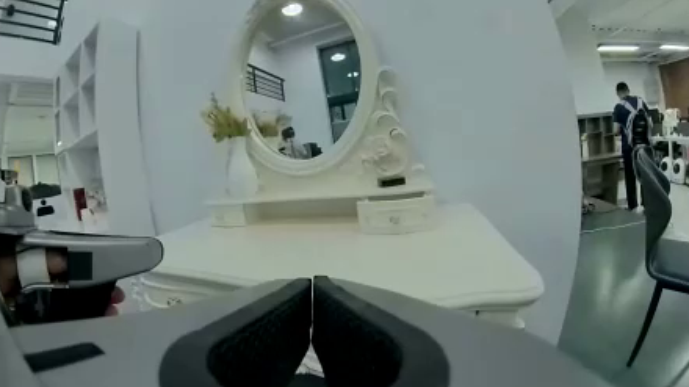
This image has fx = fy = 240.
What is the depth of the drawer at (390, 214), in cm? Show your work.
Real size: about 17.0 cm
Edge pixels: (357, 218), (433, 210)
Apparent size = sqrt((433 - 357)^2 + (218 - 210)^2) = 76 px
Depth = focal length * real size / apparent size = 240 * 17.0 / 76 = 53.7 cm
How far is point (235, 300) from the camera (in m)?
0.083
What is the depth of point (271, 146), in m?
0.886
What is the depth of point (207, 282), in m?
0.417
